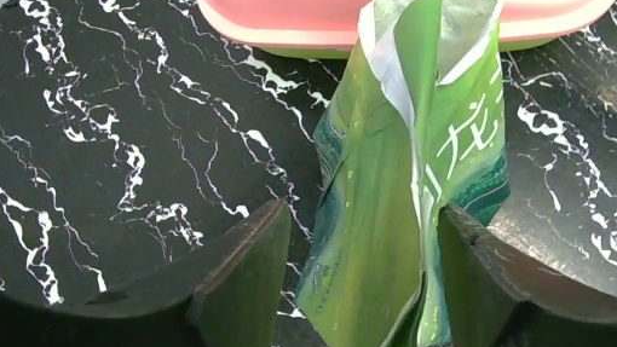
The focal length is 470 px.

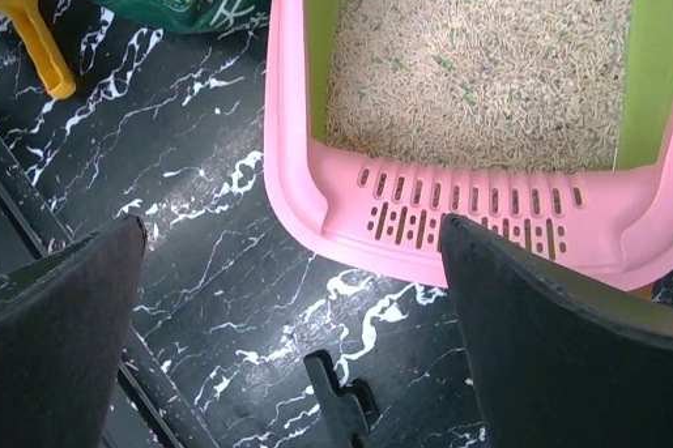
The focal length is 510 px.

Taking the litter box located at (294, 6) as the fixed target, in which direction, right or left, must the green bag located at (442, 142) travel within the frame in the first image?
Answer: left
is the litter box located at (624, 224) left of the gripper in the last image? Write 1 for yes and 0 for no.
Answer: 0
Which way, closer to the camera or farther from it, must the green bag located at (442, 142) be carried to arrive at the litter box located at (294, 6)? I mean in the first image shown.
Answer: farther
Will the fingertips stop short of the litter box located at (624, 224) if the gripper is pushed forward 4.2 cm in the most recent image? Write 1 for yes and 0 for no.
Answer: 1
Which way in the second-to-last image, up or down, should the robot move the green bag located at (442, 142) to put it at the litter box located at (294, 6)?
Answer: up
